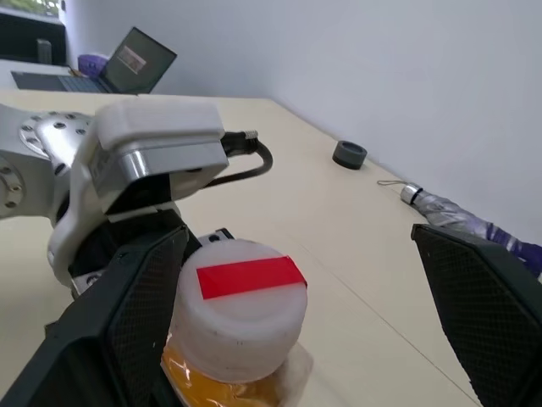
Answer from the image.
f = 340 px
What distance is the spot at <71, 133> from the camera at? About 7.9 inches.
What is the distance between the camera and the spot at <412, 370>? About 11.8 inches.
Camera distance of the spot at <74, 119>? About 8.4 inches.
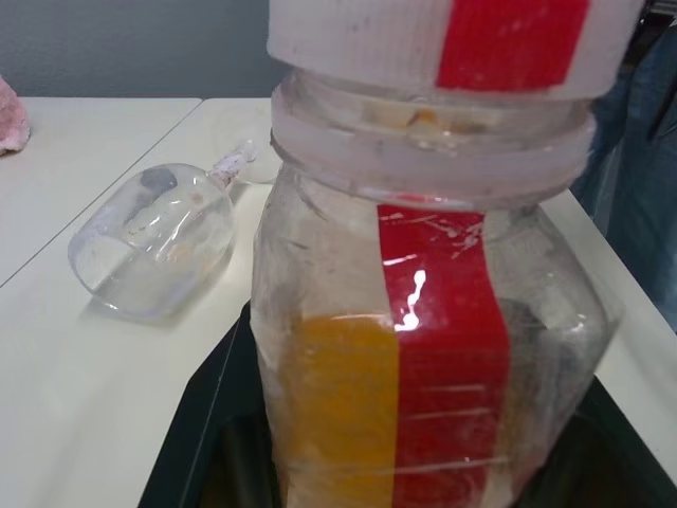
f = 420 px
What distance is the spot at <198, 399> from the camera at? About 2.5 inches.
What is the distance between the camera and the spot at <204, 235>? About 10.3 inches.
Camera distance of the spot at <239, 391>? About 2.4 inches.
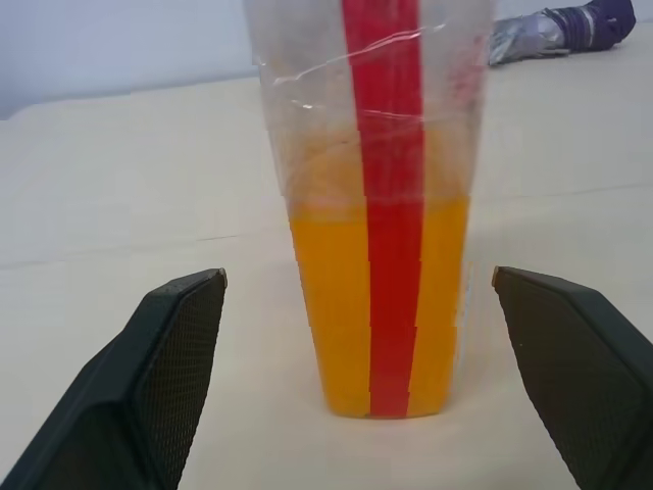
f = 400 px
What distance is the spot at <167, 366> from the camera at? About 2.6 inches.
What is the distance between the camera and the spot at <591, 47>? About 17.4 inches.
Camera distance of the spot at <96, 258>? About 9.1 inches.
